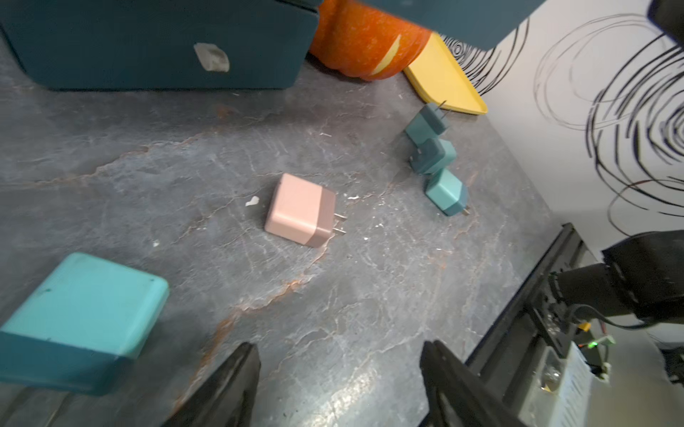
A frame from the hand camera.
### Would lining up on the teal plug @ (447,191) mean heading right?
yes

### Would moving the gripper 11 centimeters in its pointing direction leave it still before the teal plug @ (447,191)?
yes

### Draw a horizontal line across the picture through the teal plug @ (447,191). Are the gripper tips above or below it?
below

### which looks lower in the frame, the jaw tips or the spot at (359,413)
the spot at (359,413)

